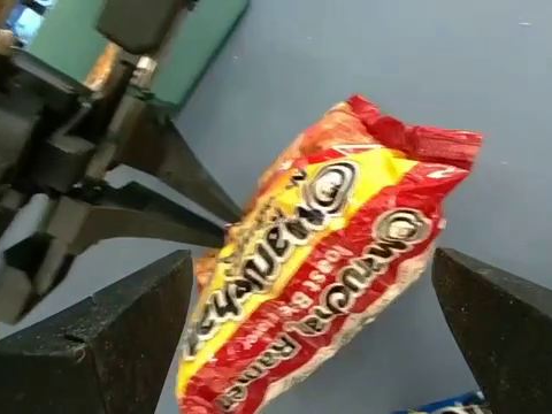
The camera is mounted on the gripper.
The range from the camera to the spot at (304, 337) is 137 mm.
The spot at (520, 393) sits 76 mm from the camera.
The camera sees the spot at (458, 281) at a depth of 97 mm.
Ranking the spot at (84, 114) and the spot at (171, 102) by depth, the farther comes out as the spot at (171, 102).
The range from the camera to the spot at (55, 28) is 320 mm.
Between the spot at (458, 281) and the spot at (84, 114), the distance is 159 mm.
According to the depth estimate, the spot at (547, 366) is 68 mm from the camera.
